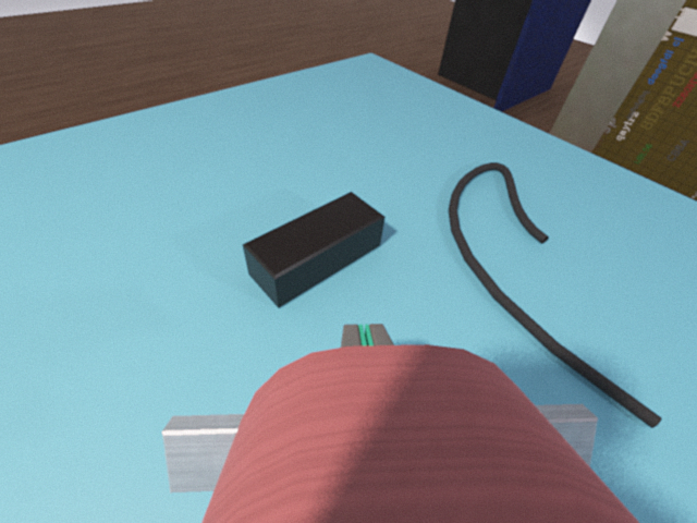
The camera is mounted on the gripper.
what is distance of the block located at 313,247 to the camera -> 8.0 inches
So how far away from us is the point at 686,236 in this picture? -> 10.9 inches
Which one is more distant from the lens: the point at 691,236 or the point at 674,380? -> the point at 691,236
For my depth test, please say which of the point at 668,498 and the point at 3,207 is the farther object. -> the point at 3,207
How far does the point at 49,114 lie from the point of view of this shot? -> 81.5 inches
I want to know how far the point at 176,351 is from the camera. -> 7.3 inches
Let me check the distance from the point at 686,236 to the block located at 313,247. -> 11.2 inches
